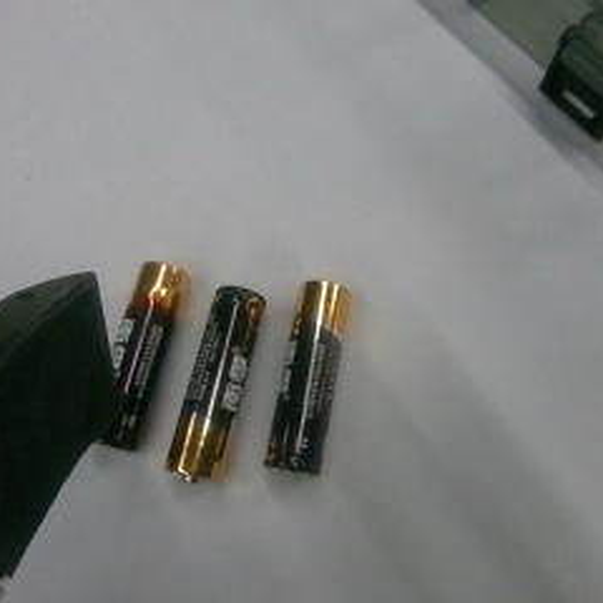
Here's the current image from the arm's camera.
Q1. The battery at pixel column 194, row 461 — how long is it?
A: 91mm
B: 167mm
C: 27mm
D: 50mm
A1. D

Q2. Width of the battery at pixel column 194, row 461 please.
A: 27mm
B: 13mm
A2. B

